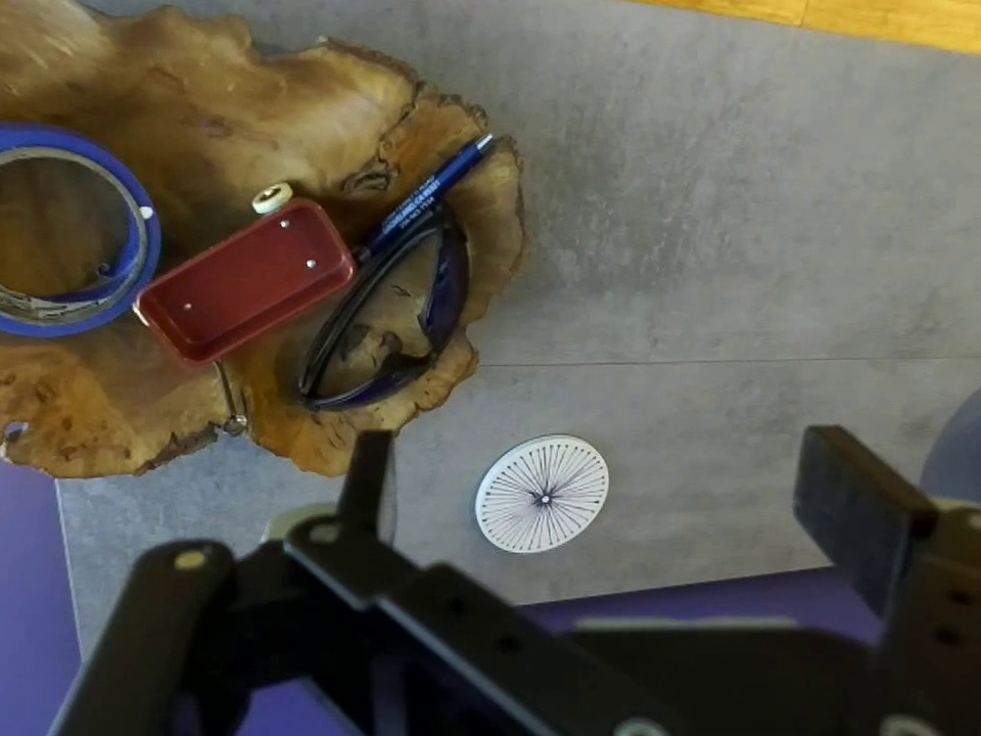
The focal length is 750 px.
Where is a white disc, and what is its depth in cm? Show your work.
Position in the image: (543, 492)
Endpoints: (479, 525), (605, 462)
Apparent size = sqrt((605 - 479)^2 + (525 - 462)^2) = 141 px
Physical size: about 10.4 cm
Depth = focal length * physical size / apparent size = 750 * 10.4 / 141 = 55.3 cm
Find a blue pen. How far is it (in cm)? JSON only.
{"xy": [429, 192], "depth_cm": 37.7}
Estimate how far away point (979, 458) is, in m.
0.689
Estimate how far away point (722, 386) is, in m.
0.560
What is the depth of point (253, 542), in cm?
50.6
